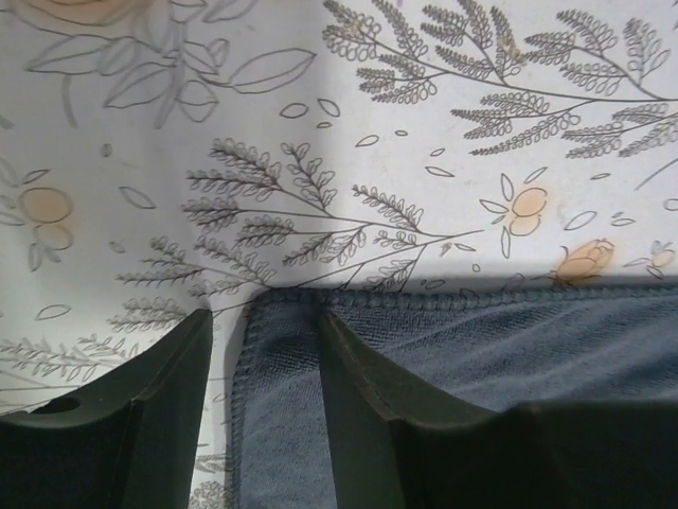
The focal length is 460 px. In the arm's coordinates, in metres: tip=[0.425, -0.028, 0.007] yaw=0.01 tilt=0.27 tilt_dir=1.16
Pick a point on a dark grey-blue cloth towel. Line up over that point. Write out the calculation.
Dark grey-blue cloth towel: pixel (595, 344)
Going straight down, the gripper lands at: (264, 314)
Error right in the image ~ 0.130 m
Error up in the image ~ -0.026 m
Image right, in the arm's axes = (cos(yaw), sin(yaw)) = (cos(0.01), sin(0.01)) = (1.000, 0.010)
Image up, in the arm's axes = (-sin(yaw), cos(yaw)) = (-0.010, 1.000)
Move = error right * image right + error up * image up = 0.130 * (1.000, 0.010) + (-0.026) * (-0.010, 1.000) = (0.130, -0.025) m
New position = tip + move = (0.425, -0.028) + (0.130, -0.025) = (0.555, -0.053) m
Length of the move = sqrt(0.130**2 + (-0.025)**2) = 0.132 m
Already lined up (within 0.02 m)? 0.132 >= 0.02, so no
